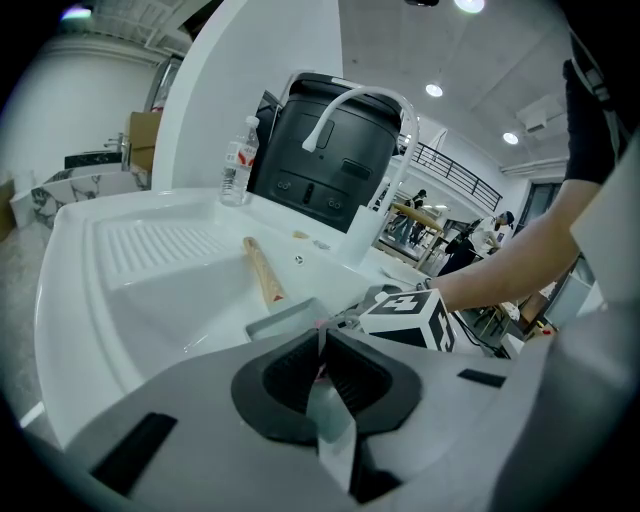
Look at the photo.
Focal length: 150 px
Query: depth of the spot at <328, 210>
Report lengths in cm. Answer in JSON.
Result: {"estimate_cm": 61.8}
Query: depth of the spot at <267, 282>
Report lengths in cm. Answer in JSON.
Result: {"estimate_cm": 27.1}
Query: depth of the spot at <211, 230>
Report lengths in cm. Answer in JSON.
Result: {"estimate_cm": 30.7}
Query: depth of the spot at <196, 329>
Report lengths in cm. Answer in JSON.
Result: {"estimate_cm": 18.7}
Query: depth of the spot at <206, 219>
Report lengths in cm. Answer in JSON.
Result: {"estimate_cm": 33.3}
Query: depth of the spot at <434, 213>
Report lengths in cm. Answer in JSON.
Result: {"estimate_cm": 453.1}
